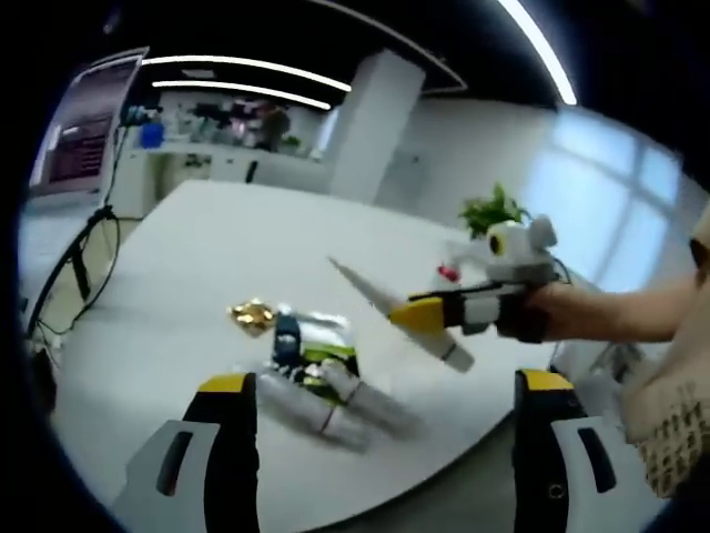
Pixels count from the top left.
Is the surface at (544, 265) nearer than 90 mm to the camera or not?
No.
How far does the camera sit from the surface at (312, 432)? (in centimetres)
19.5 cm.
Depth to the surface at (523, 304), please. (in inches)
7.9 in.
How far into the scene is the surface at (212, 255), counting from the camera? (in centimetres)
37.9 cm.
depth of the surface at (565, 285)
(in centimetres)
19.8 cm.
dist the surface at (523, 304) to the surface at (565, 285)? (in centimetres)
6.3 cm.
